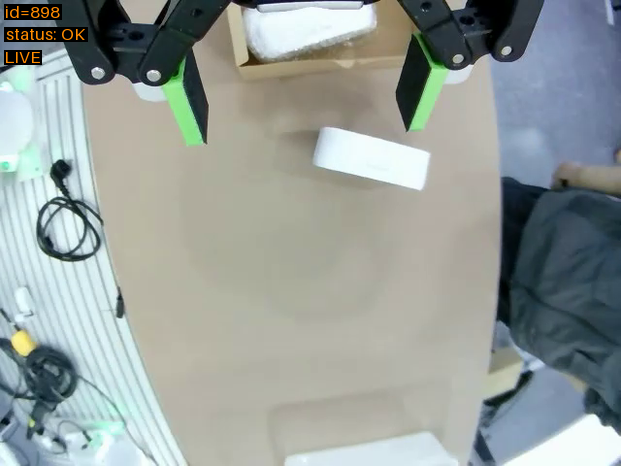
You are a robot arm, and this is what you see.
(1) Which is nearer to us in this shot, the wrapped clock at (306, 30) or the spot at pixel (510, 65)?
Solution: That's the wrapped clock at (306, 30).
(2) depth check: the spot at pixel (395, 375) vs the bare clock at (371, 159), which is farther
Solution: The spot at pixel (395, 375), by depth.
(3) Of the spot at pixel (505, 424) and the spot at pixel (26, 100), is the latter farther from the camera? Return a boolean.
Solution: False
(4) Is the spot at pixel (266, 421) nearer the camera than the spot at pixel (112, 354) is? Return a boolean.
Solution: True
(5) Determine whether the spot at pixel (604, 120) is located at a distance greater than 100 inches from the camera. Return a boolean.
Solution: False
